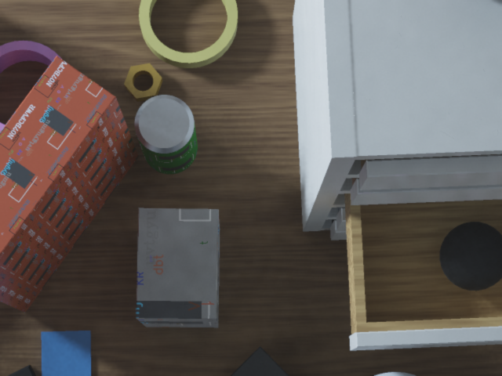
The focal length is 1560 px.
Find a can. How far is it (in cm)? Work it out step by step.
Position in the image: (166, 134)
Opposite edges: (140, 143), (193, 125)
Size in pixels = sqrt((193 - 140)^2 + (143 - 125)^2) = 56 px
Real size: about 5.0 cm
Distance from the camera = focal length * real size / size in pixels = 1560 * 5.0 / 56 = 139.3 cm
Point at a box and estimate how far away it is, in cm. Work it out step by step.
Position in the image: (178, 267)
Opposite edges: (137, 267), (219, 268)
Size in pixels = sqrt((219 - 137)^2 + (268 - 267)^2) = 82 px
Real size: about 7.0 cm
Distance from the camera = focal length * real size / size in pixels = 1560 * 7.0 / 82 = 133.2 cm
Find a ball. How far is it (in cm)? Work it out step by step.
Position in the image: (472, 256)
Opposite edges: (470, 222), (470, 290)
Size in pixels = 290 - 222 = 68 px
Real size: about 5.5 cm
Distance from the camera = focal length * real size / size in pixels = 1560 * 5.5 / 68 = 126.2 cm
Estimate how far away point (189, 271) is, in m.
1.350
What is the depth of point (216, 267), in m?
1.351
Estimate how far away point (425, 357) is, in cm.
149.1
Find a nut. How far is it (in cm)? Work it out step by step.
Position in the image: (137, 72)
Opposite edges: (129, 92), (155, 71)
Size in pixels = sqrt((155 - 129)^2 + (92 - 71)^2) = 33 px
Real size: about 3.3 cm
Distance from the camera = focal length * real size / size in pixels = 1560 * 3.3 / 33 = 156.0 cm
